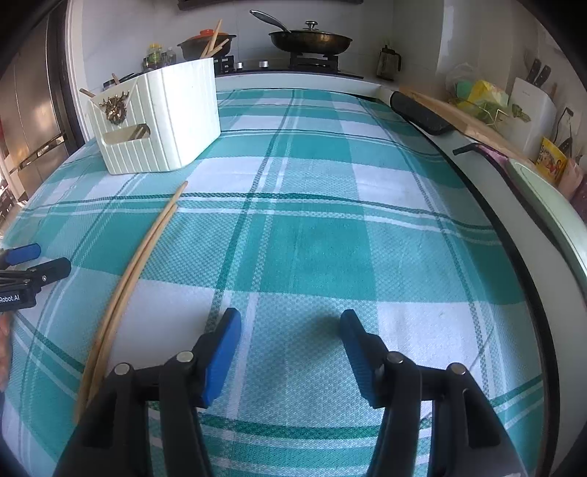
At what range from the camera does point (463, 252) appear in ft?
0.517

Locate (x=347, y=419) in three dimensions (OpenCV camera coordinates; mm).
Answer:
(29, 83, 87)

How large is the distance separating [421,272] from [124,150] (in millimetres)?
339

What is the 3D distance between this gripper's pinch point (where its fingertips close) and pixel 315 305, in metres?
0.015

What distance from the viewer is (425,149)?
0.298 metres

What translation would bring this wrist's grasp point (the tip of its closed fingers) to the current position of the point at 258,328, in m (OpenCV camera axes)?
(-0.018, 0.005, -0.009)

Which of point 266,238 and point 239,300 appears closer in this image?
point 239,300

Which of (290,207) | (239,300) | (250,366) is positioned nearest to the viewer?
(250,366)

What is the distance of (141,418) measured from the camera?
0.151 feet

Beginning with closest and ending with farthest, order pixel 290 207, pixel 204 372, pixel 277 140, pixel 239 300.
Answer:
pixel 204 372 < pixel 239 300 < pixel 290 207 < pixel 277 140

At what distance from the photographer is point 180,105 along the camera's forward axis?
0.183 m

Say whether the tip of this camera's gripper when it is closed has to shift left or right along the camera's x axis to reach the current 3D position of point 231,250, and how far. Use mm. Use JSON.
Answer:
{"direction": "left", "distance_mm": 42}

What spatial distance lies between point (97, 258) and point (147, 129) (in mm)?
145

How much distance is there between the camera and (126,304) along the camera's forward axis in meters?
0.122

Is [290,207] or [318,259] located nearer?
[318,259]

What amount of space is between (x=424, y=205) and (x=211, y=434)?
0.252 meters

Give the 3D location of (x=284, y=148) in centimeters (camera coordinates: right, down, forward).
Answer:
(-0.6, -12.9, 25.7)

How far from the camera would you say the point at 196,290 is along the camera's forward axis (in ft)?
0.439

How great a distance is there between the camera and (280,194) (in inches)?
7.74

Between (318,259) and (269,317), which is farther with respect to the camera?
(318,259)

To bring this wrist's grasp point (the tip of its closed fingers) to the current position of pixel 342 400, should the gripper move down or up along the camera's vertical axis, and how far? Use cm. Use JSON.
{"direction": "down", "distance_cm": 3.8}

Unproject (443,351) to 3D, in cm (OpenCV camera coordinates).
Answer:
(9.5, 6.0, 10.6)

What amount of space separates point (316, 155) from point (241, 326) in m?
0.210

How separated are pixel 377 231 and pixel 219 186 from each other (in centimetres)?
15.0

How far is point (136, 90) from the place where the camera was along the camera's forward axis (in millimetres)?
143

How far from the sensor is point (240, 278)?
5.53 inches

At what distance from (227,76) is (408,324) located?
72.4 centimetres
